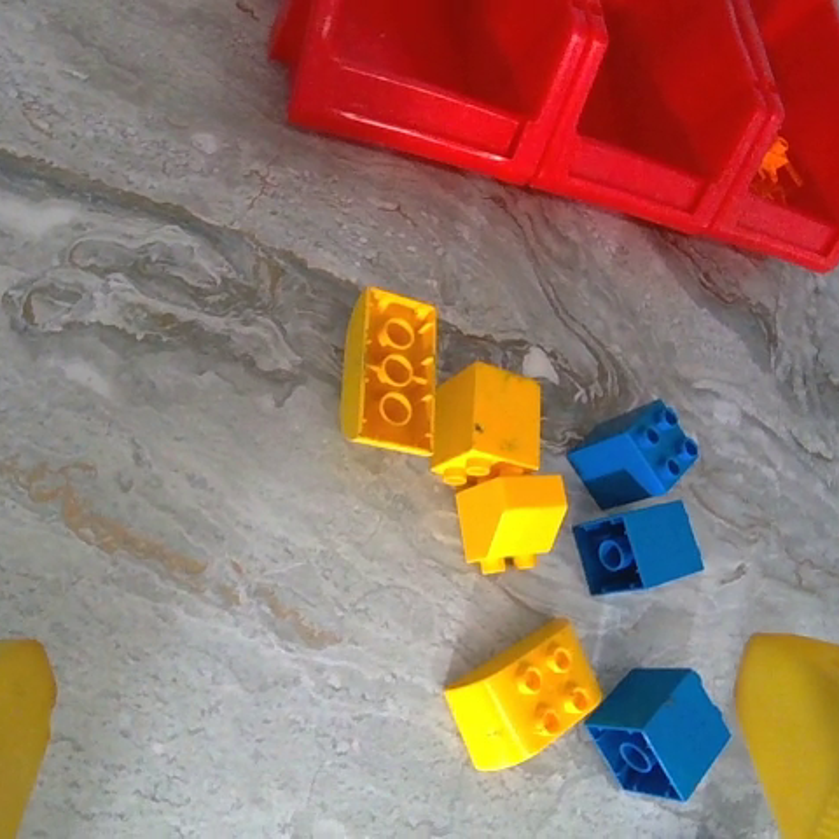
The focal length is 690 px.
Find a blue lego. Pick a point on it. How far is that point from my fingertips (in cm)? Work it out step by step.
Where the fingertips would meet: at (390, 678), depth ≈ 9.3 cm
Blue lego: at (658, 729), depth ≈ 25.7 cm
Forward = object depth − fingertip depth = 25.7 − 9.3 = 16.4 cm
Right of the fingertips ≈ 10.3 cm
Down from the fingertips ≈ 8.2 cm
Straight-line distance = √(forward² + right² + down²) = √(16.4² + 10.3² + 8.2²) = 21.0 cm
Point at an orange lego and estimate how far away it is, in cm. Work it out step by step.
Position in the image: (521, 700)
Edges: (463, 739), (586, 660)
Size in the image = √((586 − 463)² + (739 − 660)²) = 146 px
Real size ≈ 5.6 cm
Distance from the camera = focal length × real size ÷ size in the image = 690 × 5.6 ÷ 146 = 26.5 cm
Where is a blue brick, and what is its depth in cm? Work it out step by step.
Position in the image: (638, 549)
Edges: (583, 564), (693, 535)
Size in the image = √((693 − 583)² + (564 − 535)²) = 114 px
Real size ≈ 4.8 cm
Distance from the camera = focal length × real size ÷ size in the image = 690 × 4.8 ÷ 114 = 29.1 cm
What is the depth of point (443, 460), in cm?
27.2
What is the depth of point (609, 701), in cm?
28.2
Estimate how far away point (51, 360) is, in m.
0.229
